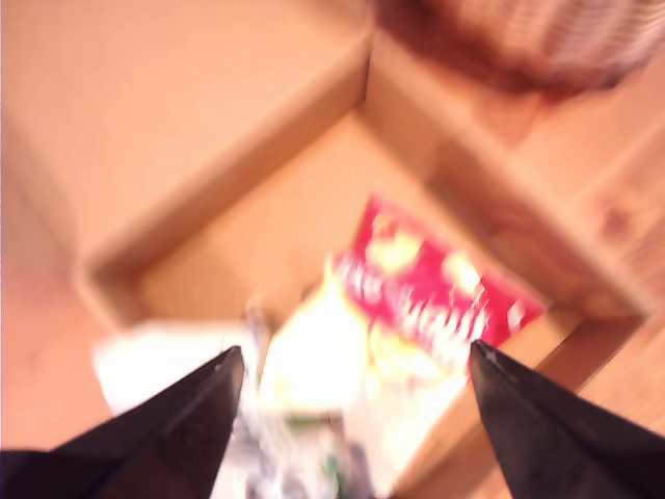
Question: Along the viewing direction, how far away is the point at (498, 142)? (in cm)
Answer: 31.5

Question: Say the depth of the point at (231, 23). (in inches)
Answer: 10.5

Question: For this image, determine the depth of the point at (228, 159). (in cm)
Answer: 24.9

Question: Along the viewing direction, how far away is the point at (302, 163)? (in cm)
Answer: 31.0

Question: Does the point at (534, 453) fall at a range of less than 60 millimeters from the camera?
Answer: No

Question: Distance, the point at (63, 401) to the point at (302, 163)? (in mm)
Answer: 205

